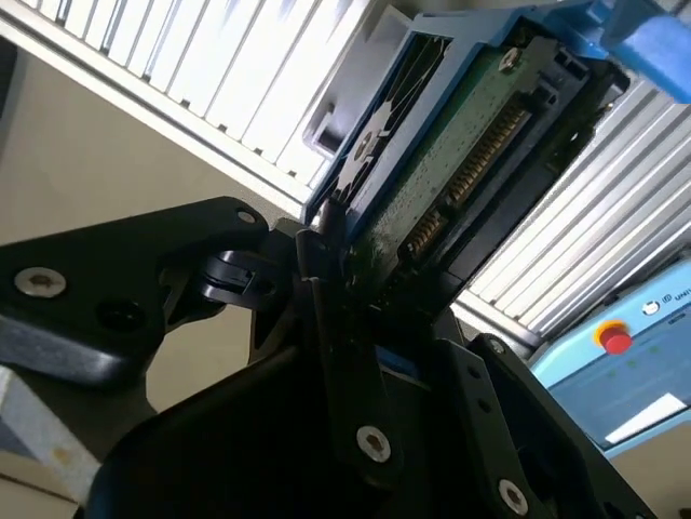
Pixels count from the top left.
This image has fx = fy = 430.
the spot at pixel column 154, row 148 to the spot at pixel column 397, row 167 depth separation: 1.15 m.
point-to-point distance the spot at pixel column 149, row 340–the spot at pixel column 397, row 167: 0.08 m.
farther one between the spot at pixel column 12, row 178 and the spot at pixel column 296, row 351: The spot at pixel column 12, row 178.
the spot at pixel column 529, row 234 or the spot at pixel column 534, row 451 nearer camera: The spot at pixel column 534, row 451.
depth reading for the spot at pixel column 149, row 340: 0.06 m.
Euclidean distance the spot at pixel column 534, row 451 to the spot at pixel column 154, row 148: 1.38 m.
